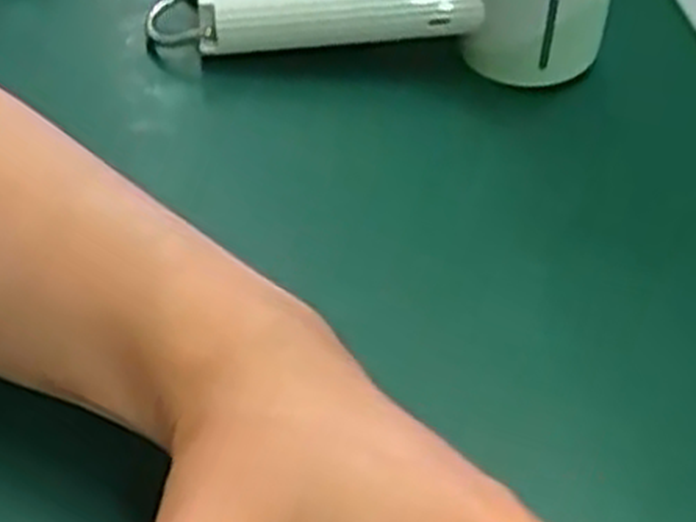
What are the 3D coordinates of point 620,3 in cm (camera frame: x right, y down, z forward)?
(12.5, -11.8, 50.5)

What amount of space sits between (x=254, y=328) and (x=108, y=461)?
8.3 cm

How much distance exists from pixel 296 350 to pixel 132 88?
0.865 ft

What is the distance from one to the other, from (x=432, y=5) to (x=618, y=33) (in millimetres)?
94

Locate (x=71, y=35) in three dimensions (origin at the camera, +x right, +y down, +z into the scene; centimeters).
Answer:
(-13.0, -10.6, 49.7)

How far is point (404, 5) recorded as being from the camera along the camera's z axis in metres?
0.464

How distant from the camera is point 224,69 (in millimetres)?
462

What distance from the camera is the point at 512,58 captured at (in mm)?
463

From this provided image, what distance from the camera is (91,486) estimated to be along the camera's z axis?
30.5 centimetres

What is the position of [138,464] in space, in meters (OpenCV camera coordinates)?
(-0.062, 0.060, 0.305)

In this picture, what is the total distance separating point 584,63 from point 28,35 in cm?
25.7

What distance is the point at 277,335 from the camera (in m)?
0.258

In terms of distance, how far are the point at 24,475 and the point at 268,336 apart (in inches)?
4.19

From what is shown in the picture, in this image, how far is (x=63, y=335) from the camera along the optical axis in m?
0.270

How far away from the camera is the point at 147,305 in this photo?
0.256 metres

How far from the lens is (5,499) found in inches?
12.21

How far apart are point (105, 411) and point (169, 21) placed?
235 millimetres

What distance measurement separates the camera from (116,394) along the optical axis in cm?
26.9
